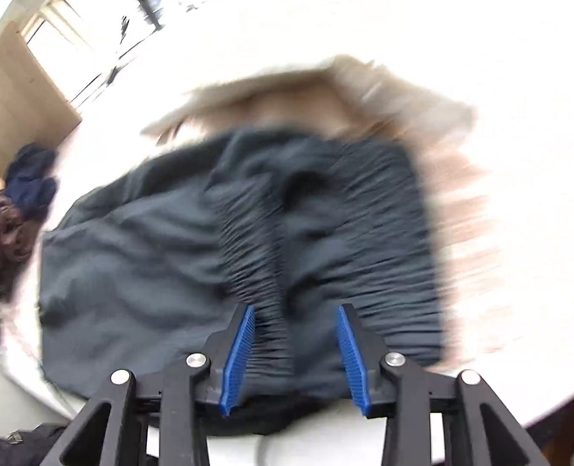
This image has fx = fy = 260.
distance camera the shorts seen at x=208, y=256
Answer: About 7.0 inches
distance camera the spot at x=469, y=91
Answer: About 7.7 inches
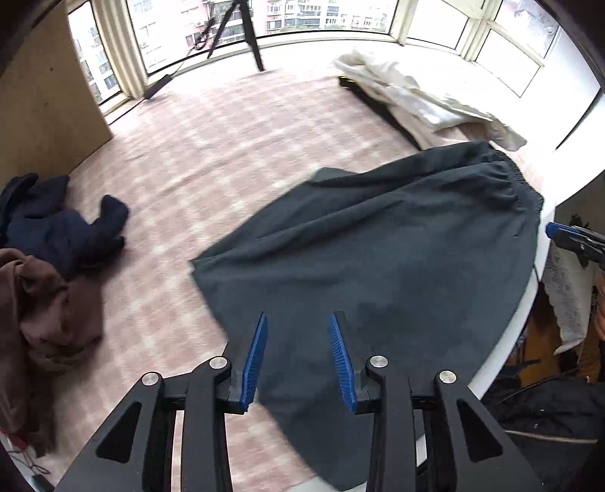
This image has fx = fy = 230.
distance camera the spot at x=291, y=436
Answer: About 5.8 inches
distance camera the spot at x=495, y=231
Answer: About 8.0 inches
